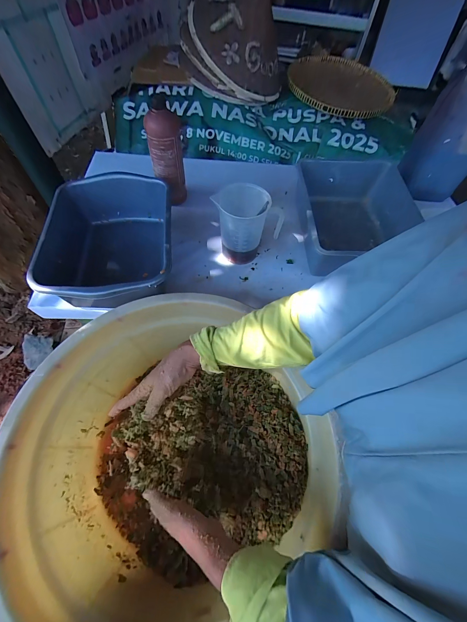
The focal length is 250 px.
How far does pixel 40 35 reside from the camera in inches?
34.21

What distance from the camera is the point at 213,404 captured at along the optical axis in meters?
0.562

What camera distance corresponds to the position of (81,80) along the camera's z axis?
1066 millimetres

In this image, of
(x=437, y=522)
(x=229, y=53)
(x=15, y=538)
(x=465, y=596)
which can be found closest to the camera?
(x=465, y=596)

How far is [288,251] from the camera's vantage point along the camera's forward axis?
2.215 feet

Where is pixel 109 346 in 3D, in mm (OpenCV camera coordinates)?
(-260, 74, 527)

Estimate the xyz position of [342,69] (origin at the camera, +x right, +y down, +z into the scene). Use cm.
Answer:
(52.4, -116.2, 121.0)

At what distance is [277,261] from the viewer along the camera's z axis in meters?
0.656

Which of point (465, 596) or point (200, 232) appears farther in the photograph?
point (200, 232)

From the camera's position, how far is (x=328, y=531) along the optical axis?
1.196 feet

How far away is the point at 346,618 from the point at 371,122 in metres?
1.381

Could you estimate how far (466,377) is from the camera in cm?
17.7

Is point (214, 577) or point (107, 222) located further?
point (107, 222)

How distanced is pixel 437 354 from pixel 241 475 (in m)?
0.405

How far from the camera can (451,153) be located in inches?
26.95

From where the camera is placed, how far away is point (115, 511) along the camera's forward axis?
529 millimetres

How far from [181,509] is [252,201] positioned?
561mm

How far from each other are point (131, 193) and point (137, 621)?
80.3 cm

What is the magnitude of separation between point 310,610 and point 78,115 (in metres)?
1.576

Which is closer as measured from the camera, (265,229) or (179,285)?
(179,285)

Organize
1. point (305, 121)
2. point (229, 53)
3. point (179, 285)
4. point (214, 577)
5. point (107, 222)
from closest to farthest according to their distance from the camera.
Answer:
point (214, 577), point (179, 285), point (107, 222), point (229, 53), point (305, 121)

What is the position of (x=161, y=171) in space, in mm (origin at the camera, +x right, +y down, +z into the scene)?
(-185, -361, 647)

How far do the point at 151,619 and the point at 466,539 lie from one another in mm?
448
